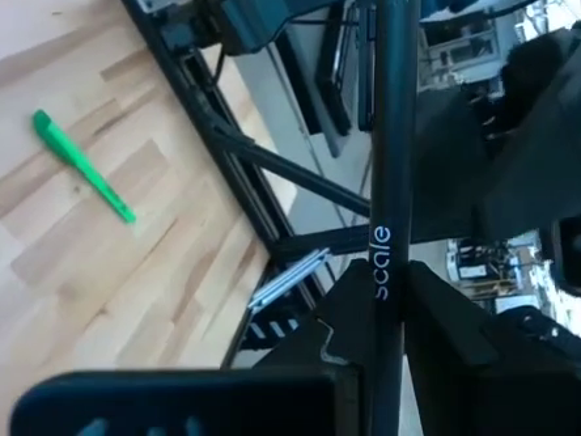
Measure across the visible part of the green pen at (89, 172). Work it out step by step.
Actual size ≈ 13.5 cm
Opposite edges: (33, 116), (136, 219)
Size in pixels = √((136 - 33)² + (219 - 116)²) = 146 px
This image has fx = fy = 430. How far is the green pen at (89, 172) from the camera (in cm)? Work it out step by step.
Depth = focal length × actual size / size in pixels = 430 × 13.5 / 146 = 39.8 cm
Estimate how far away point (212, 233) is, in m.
0.58
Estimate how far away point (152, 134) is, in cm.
50.8
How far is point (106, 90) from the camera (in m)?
0.45
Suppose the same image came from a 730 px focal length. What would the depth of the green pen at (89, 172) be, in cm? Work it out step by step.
Depth = focal length × actual size / size in pixels = 730 × 13.5 / 146 = 67.5 cm
